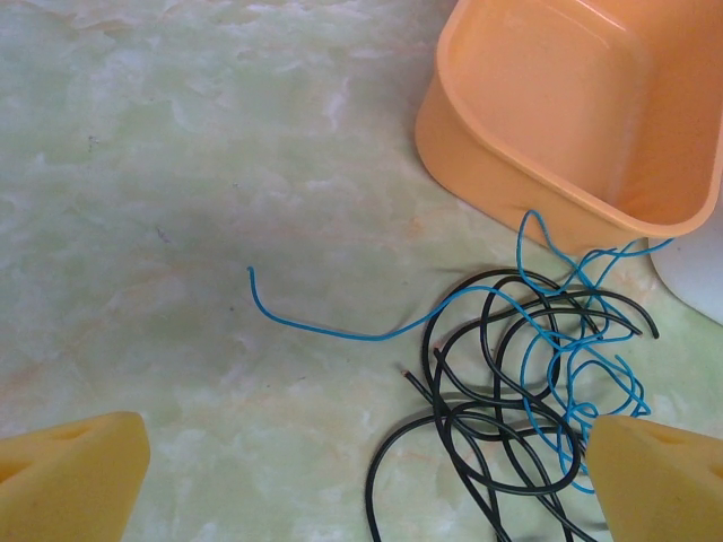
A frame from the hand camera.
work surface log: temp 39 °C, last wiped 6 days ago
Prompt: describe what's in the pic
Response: A tangle of black and blue wires lies on a pale green marbled surface next to an orange plastic bin, with two yellow gripper fingers at the bottom corners.

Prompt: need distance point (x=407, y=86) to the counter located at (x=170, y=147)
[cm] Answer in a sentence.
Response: From point (x=407, y=86) to the counter located at (x=170, y=147) it is 15 centimeters.

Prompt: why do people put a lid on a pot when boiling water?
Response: It traps heat so the water boils faster.

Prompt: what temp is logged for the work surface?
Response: 39 °C

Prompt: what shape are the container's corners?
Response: rounded

